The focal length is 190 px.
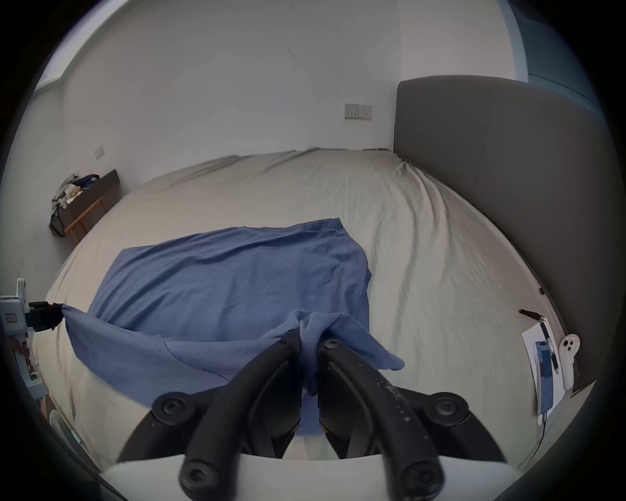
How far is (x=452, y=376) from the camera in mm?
165

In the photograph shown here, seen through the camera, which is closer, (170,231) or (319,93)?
(170,231)

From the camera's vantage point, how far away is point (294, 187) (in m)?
0.598

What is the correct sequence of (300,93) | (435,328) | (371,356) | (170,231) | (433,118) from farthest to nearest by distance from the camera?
(300,93) > (433,118) > (170,231) > (435,328) > (371,356)

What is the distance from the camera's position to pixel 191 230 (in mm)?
438

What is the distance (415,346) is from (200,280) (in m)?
0.377

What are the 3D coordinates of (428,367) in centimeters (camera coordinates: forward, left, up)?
(18.4, -15.3, -15.5)

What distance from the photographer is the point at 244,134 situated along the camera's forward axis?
0.969 m

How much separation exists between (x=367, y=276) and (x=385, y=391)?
258mm

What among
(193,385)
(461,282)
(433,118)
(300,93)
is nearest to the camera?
(193,385)

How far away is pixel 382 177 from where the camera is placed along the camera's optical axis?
66.5cm

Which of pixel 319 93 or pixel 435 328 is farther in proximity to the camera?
pixel 319 93

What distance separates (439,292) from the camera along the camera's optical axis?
0.269m

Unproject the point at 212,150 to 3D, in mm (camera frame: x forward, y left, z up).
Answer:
(1004, 678, 678)

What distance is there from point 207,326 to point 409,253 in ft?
1.271

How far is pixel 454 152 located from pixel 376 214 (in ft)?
1.615

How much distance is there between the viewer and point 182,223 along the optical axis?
472mm

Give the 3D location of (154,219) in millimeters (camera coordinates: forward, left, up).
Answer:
(519, 594, 121)

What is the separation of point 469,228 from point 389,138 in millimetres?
922

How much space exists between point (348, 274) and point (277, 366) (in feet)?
0.803

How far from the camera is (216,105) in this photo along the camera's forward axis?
80.9 centimetres

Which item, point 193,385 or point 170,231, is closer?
point 193,385

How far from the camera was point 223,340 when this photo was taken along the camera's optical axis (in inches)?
8.89
